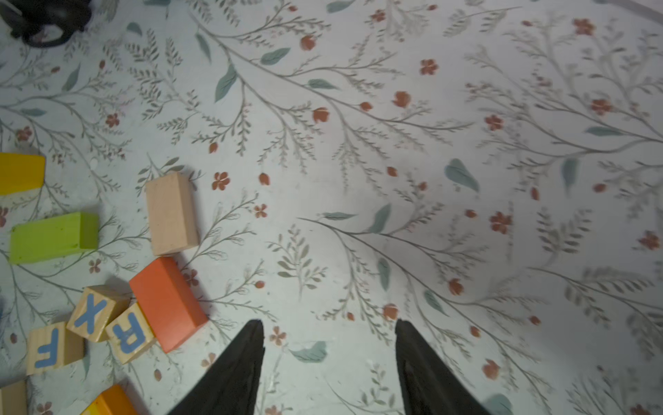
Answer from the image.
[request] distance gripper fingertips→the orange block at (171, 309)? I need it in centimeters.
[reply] Measured from the fingertips, the orange block at (171, 309) is 14.5 centimetres away.
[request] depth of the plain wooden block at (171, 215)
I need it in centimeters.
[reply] The plain wooden block at (171, 215) lies at roughly 19.1 centimetres from the camera.
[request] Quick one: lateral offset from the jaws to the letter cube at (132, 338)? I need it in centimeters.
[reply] Laterally, the letter cube at (132, 338) lies away from the gripper tips by 14.6 centimetres to the left.
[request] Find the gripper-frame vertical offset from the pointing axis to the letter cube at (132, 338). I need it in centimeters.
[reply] The vertical component of the letter cube at (132, 338)'s offset from the gripper axis, in the wrist image, is 7.6 centimetres down.
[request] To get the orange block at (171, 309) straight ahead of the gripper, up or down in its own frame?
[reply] To aim directly at the orange block at (171, 309), the end effector must shift, in its own frame, down.
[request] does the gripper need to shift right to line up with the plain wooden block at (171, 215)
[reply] no
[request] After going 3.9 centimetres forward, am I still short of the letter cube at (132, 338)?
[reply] yes
